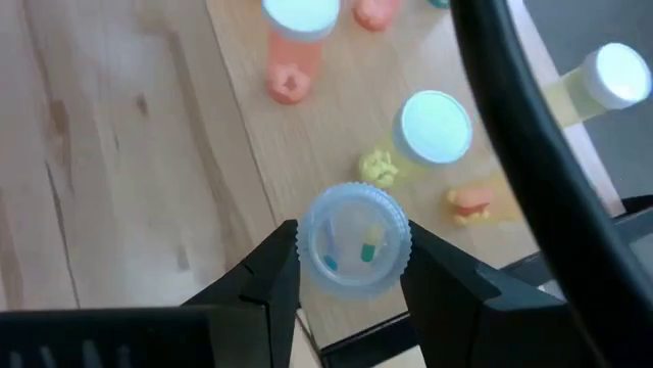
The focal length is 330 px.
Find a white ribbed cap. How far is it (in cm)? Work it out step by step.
Location: (615, 71)
Opposite edges: (602, 47), (630, 104)
Apparent size = √((630 - 602)² + (104 - 47)²) = 64 px
True size ≈ 2.6 cm
Distance from the camera = focal length × true size / apparent size = 330 × 2.6 / 64 = 13.4 cm
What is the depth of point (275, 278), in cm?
6.8
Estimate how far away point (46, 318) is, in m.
0.035
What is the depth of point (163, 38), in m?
0.318
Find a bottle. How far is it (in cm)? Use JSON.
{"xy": [302, 19], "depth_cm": 11.0}
